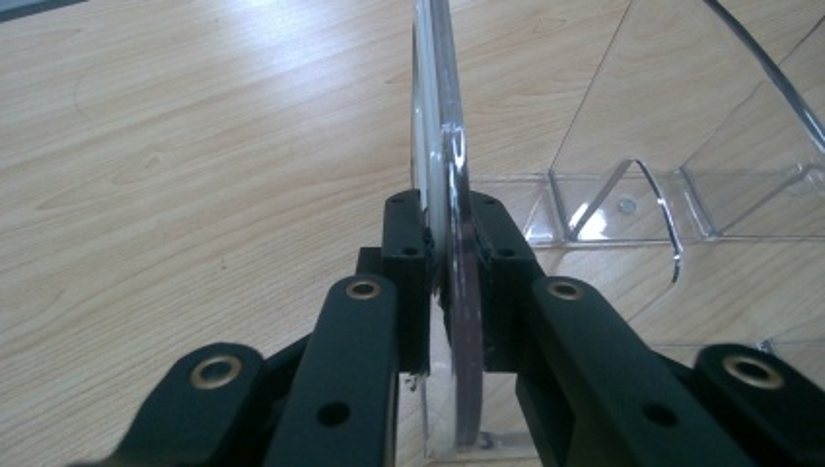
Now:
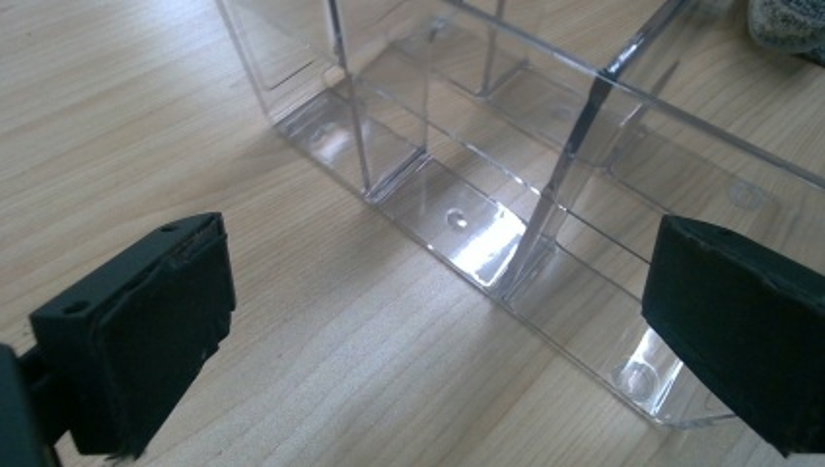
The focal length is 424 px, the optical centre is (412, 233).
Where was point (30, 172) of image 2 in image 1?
[220, 135]
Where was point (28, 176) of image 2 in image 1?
[219, 138]
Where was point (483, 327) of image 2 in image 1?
hidden
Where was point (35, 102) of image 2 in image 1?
[223, 77]
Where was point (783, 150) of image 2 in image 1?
out of view
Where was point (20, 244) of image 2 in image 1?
[215, 194]
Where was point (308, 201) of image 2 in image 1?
hidden
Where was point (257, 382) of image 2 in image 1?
hidden
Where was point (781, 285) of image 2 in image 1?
on the gripper
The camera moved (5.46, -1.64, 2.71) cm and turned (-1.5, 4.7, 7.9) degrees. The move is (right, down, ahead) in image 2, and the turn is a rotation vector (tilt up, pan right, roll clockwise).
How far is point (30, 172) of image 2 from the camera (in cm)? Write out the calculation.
Same point in image 1: (220, 135)
Lens distortion: small
With the camera's turn undone = (220, 135) rotated by (1.5, -4.7, -7.9) degrees = (162, 150)
Shift in x = 162 - 30 = 132 px
Pixels from centre = 162 - 412 = -250 px
Depth = (focal length · move right - pixels from centre · move ahead) / shift = (424 · 5.46 - (-250) · 2.71) / 132 = (2315.04 - (-677.5)) / 132 = 2992.54 / 132 = 22.7 cm
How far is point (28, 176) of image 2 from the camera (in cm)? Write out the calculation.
Same point in image 1: (219, 138)
Lens distortion: small
With the camera's turn undone = (219, 138) rotated by (1.5, -4.7, -7.9) degrees = (161, 153)
Shift in x = 161 - 28 = 133 px
Pixels from centre = 161 - 412 = -251 px
Depth = (focal length · move right - pixels from centre · move ahead) / shift = (424 · 5.46 - (-251) · 2.71) / 133 = (2315.04 - (-680.21)) / 133 = 2995.25 / 133 = 22.5 cm
